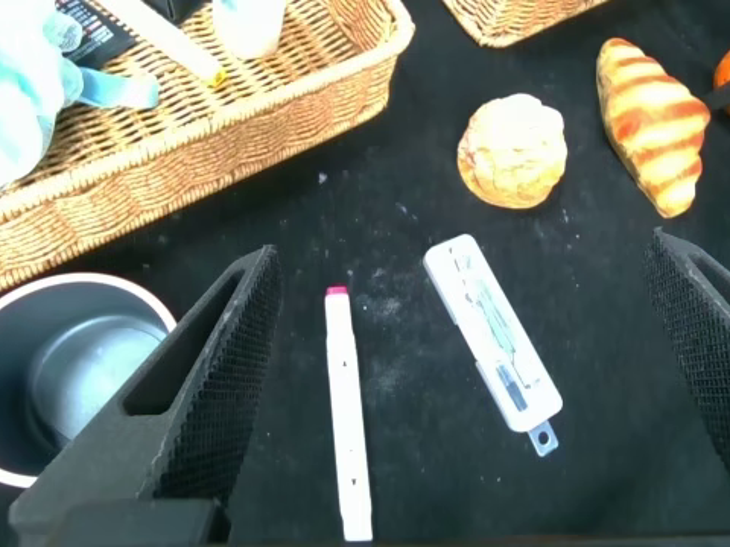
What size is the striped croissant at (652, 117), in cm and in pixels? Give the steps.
True span ≈ 13.7 cm
Endpoints: (602, 46), (696, 179)
Span in the image = sqrt((696 - 602)^2 + (179 - 46)^2) = 163 px
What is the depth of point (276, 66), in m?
0.332
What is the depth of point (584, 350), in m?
0.332
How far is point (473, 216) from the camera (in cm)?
34.3
